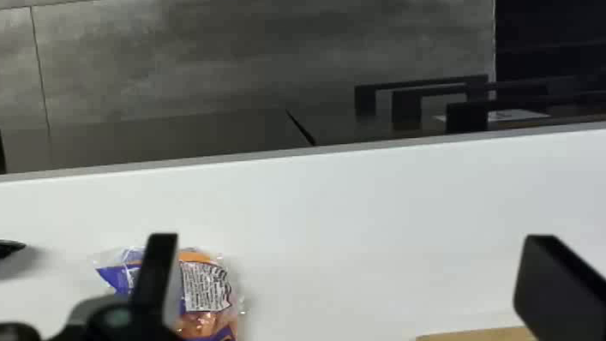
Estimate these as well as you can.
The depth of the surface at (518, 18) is 172 cm.
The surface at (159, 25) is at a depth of 160 cm.
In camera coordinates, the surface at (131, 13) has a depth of 159 cm.
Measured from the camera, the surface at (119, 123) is 163 cm away.
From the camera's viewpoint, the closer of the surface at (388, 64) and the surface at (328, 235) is the surface at (328, 235).
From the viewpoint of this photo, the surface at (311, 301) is 47 cm away.
